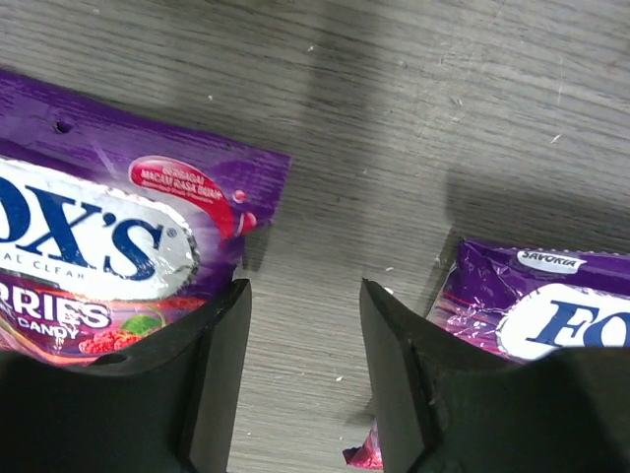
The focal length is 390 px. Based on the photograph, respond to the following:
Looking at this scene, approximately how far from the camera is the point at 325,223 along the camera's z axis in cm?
14.0

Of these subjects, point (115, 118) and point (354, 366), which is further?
point (354, 366)

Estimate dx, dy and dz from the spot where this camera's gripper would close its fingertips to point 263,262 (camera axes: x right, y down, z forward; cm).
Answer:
(-1.6, -0.9, 0.2)

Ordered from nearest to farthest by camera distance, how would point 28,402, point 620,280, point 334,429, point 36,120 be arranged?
point 28,402
point 36,120
point 620,280
point 334,429

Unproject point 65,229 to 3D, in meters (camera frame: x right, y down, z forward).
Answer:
(-0.068, -0.003, 0.106)

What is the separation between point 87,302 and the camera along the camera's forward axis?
11.7 cm

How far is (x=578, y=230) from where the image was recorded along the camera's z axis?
14.0 cm

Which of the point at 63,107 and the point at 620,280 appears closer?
the point at 63,107

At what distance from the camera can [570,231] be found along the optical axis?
0.140m

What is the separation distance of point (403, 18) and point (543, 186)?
0.241ft

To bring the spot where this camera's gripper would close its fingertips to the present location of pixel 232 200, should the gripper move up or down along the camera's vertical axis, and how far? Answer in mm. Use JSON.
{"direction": "up", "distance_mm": 29}

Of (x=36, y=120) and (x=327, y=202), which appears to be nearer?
(x=36, y=120)

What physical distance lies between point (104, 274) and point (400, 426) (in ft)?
0.297

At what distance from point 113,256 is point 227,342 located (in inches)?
1.63

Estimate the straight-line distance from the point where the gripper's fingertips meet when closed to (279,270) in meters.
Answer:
0.013

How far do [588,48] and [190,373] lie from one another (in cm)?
13.0

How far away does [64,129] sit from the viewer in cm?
10.2

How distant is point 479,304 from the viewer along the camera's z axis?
0.137m

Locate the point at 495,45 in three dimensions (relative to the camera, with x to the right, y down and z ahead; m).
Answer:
(0.051, -0.053, 0.104)

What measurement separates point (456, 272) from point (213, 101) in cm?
10.1

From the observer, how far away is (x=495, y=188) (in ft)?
0.428

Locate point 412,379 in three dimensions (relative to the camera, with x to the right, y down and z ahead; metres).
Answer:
(0.019, 0.026, 0.073)

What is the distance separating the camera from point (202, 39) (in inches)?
4.14

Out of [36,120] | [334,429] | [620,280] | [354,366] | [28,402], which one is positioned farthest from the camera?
[334,429]

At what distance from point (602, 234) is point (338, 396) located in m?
0.143

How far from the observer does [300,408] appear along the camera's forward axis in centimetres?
21.4

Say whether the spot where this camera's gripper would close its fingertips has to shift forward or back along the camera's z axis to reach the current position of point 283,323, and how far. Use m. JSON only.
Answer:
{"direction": "forward", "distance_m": 0.023}
